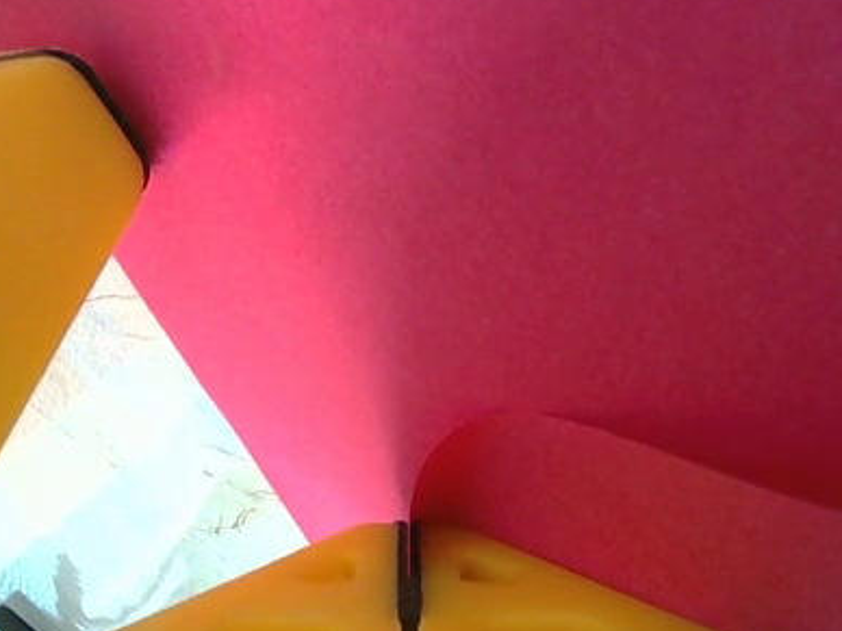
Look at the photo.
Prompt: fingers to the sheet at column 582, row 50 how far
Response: 2.5 in

